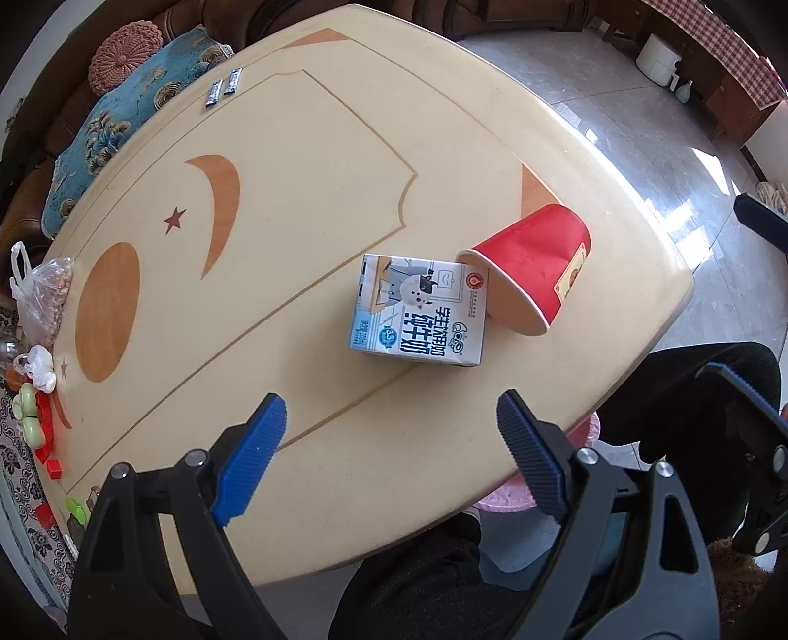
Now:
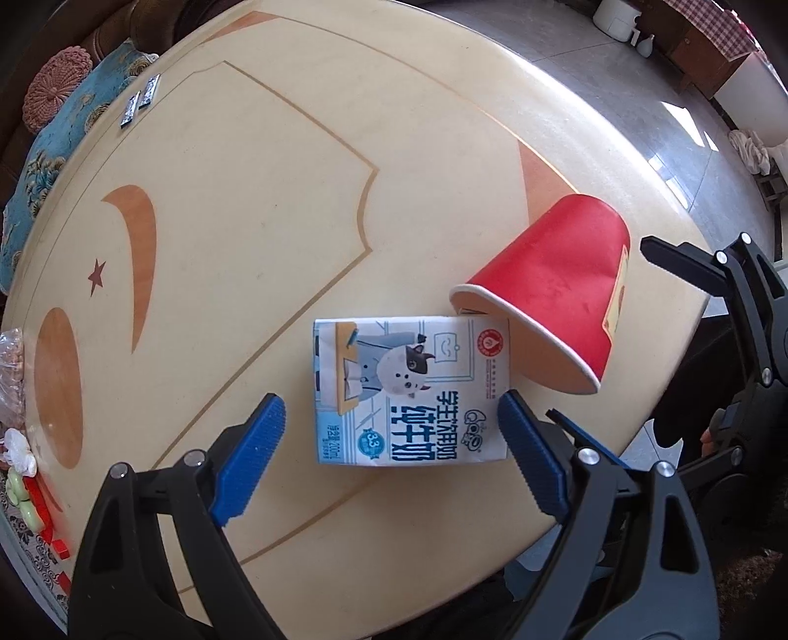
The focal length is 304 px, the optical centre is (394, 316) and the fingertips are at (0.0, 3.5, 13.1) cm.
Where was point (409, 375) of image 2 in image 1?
[419, 293]
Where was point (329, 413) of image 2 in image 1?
[363, 312]
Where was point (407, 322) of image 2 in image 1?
[423, 261]
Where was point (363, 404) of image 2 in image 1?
[387, 309]
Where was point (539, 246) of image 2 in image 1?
[519, 232]
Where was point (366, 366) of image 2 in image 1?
[393, 284]
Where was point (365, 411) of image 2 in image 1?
[388, 313]
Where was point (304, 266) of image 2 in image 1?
[356, 230]
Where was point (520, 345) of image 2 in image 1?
[496, 290]
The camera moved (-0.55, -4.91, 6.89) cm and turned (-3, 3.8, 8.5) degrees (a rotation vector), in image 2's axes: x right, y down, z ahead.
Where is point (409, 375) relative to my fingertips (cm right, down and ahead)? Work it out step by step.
In image 1: (419, 293)
Lens distortion: small
With the camera's turn undone = (419, 293) rotated by (3, -3.8, -8.5) degrees = (394, 275)
Parallax in y = 275 − 375 = -100 px
Pixels from centre = 275 − 316 = -41 px
Depth = (focal length × move down − pixels from centre × move ahead) ÷ parallax = (304 × (-4.91) − (-41) × 6.89) ÷ (-100) = (-1492.64 − (-282.49)) ÷ (-100) = -1210.15 ÷ (-100) = 12.1 cm
Right of the camera = (x − centre x) × depth ÷ focal length = (409 − 394) × 12.1 ÷ 304 = 0.6 cm
Down from the camera = (y − centre y) × depth ÷ focal length = (375 − 316) × 12.1 ÷ 304 = 2.3 cm
From the fingertips = (right, down, depth) − fingertips = (0.6, 2.3, 12.1) − (0.0, 3.5, 13.1) = (0.6, -1.2, -1.0) cm
Would closing now pinch that exact spot? maybe
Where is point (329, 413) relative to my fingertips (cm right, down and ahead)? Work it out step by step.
In image 1: (363, 312)
Lens distortion: small
With the camera's turn undone = (363, 312) rotated by (3, -3.8, -8.5) degrees = (341, 302)
Parallax in y = 302 − 413 = -111 px
Pixels from centre = 302 − 316 = -14 px
Depth = (focal length × move down − pixels from centre × move ahead) ÷ parallax = (304 × (-4.91) − (-14) × 6.89) ÷ (-111) = (-1492.64 − (-96.46)) ÷ (-111) = -1396.18 ÷ (-111) = 12.6 cm
Right of the camera ≈ -2.8 cm
Down from the camera ≈ 4.2 cm
From the fingertips = (right, down, depth) − fingertips = (-2.8, 4.2, 12.6) − (0.0, 3.5, 13.1) = (-2.8, 0.7, -0.5) cm
Would closing now pinch that exact spot? maybe
